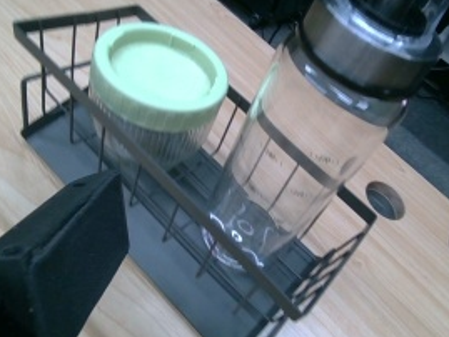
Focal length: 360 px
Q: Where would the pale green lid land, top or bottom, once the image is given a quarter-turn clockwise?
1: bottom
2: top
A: 2
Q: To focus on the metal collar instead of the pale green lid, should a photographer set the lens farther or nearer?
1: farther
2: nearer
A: 2
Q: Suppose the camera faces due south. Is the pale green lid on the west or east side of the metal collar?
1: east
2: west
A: 1
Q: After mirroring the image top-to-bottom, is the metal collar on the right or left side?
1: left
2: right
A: 2
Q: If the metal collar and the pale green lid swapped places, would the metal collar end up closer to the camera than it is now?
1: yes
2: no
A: 2
